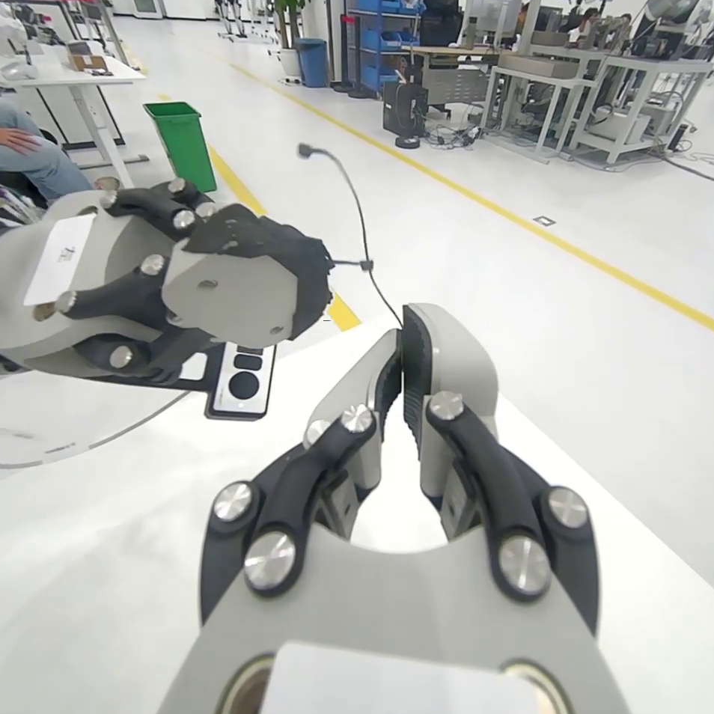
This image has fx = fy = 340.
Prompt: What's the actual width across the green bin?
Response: Approx. 0.23 metres.

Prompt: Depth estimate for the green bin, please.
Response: Approx. 1.91 metres.

